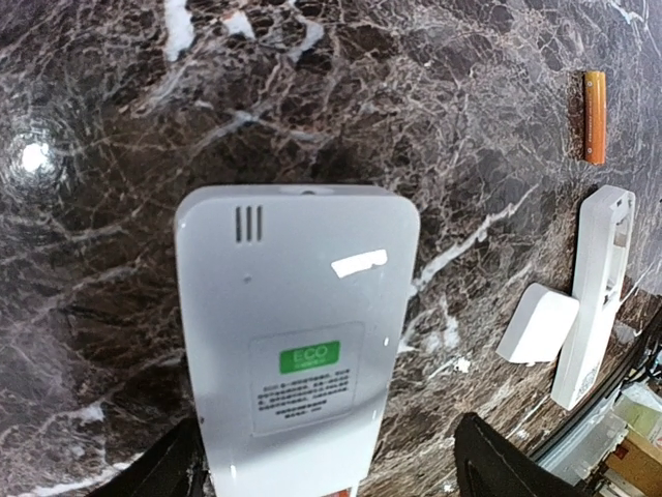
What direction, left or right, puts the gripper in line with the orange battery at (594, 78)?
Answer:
Right.
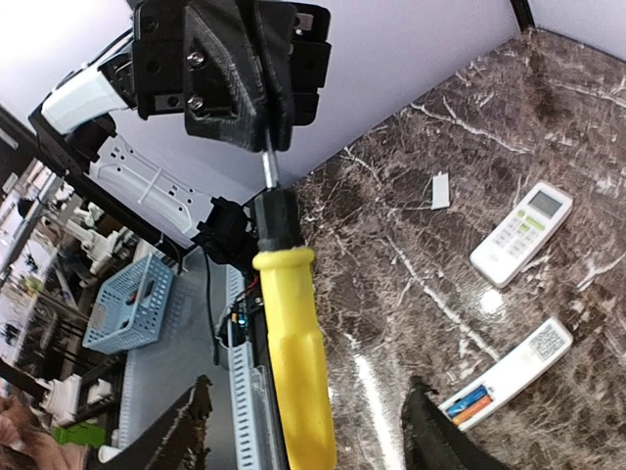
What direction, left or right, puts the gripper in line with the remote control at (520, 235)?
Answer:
Right.
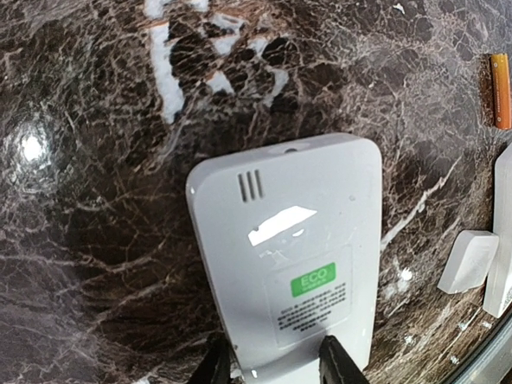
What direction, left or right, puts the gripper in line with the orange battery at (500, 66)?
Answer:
Right.
